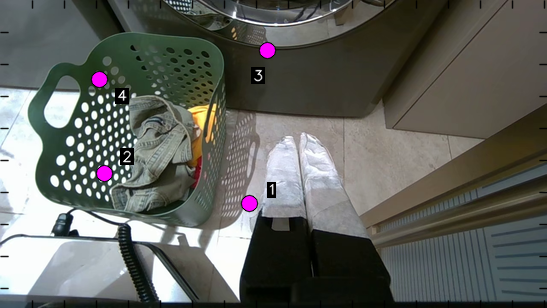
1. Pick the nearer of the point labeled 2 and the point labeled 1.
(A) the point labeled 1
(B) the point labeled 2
B
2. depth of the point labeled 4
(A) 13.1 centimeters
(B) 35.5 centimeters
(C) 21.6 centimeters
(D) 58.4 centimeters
D
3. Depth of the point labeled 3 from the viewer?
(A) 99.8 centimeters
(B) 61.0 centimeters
B
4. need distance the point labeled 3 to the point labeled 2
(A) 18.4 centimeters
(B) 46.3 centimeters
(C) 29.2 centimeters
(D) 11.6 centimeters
B
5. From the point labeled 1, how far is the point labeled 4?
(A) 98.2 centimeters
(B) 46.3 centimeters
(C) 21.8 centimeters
B
